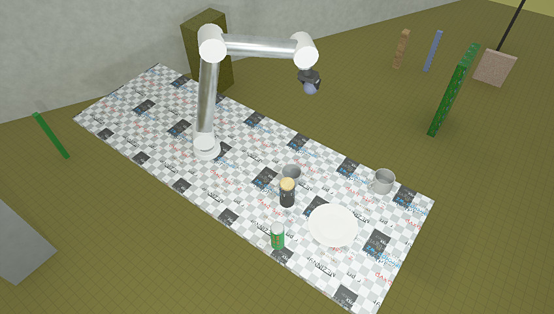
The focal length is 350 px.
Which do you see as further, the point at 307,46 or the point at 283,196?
the point at 283,196

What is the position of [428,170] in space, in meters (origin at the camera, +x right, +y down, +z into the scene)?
(1.189, 0.105, 2.750)

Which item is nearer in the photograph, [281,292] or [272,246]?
[272,246]

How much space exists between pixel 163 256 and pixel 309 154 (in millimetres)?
1297

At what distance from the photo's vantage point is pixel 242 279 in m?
2.214

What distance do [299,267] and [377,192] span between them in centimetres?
48.1

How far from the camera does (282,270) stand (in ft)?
7.367

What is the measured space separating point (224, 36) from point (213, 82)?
192 millimetres

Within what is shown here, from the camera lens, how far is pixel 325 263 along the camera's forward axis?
1326 millimetres

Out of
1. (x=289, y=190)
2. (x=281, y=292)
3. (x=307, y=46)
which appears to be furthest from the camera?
(x=281, y=292)

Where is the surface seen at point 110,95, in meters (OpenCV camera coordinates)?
(-0.946, -0.346, 1.982)

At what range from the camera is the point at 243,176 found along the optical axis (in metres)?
1.596

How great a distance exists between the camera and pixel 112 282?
87.01 inches

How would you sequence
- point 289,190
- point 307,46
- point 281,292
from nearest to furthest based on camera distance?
point 307,46 → point 289,190 → point 281,292

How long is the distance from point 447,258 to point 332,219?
1.284 meters

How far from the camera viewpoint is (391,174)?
151.3 cm

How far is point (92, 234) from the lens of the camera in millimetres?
2432

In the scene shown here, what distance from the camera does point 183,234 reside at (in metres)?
2.422

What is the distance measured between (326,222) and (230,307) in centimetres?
104.1

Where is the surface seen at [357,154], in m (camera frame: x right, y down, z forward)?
(0.661, -0.019, 2.866)

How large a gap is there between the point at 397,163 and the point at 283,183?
5.546ft

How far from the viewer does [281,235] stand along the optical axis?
4.196 ft
